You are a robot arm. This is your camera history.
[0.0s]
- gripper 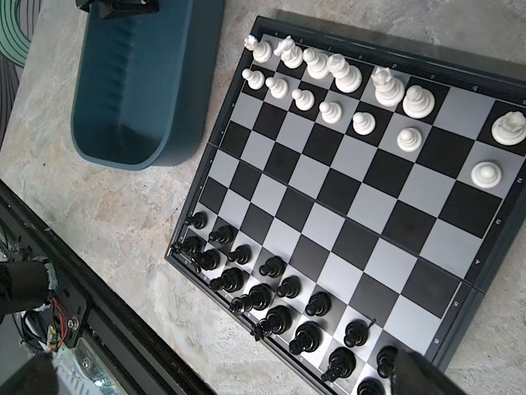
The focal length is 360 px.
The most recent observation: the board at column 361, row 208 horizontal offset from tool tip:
right 10.8 centimeters
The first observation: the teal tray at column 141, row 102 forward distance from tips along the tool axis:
38.0 centimeters
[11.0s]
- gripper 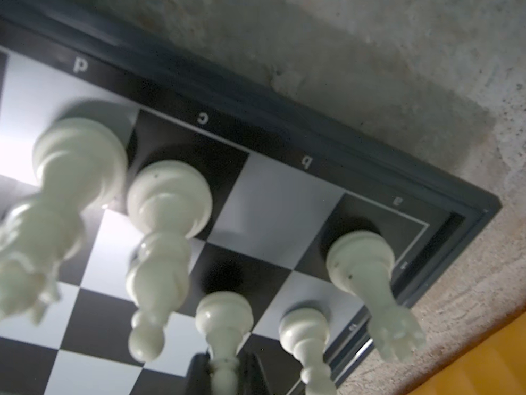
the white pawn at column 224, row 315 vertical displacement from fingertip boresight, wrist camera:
up 0.9 centimeters
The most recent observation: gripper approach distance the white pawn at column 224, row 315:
0.9 centimeters
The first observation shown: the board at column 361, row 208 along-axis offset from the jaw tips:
17.0 centimeters
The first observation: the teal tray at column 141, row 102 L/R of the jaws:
left
